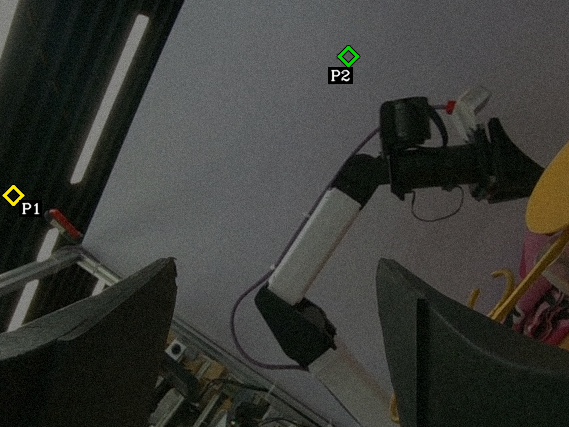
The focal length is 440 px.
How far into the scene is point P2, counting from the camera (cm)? approximately 84.5 centimetres
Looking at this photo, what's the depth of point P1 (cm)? approximately 252.1 centimetres
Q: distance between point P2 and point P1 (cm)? approximately 237.1 centimetres
